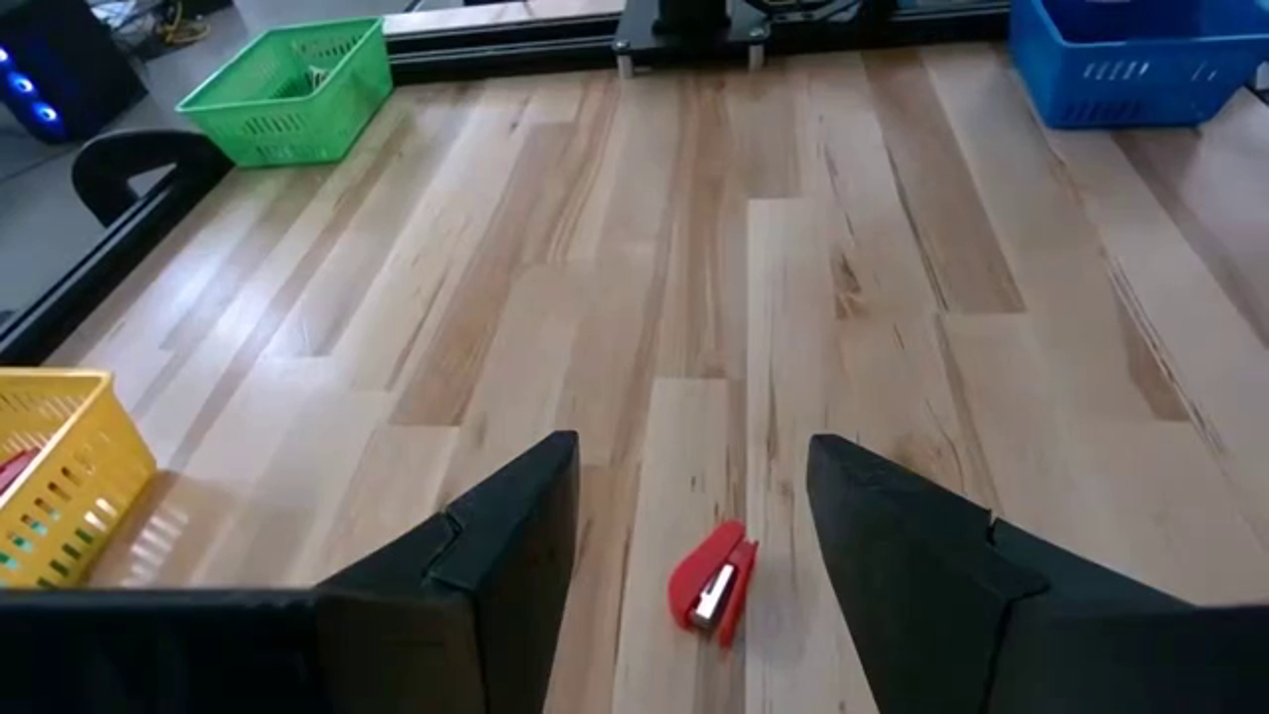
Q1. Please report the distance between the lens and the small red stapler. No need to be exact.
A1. About 22 centimetres

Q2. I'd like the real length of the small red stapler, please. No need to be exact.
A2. About 4 centimetres

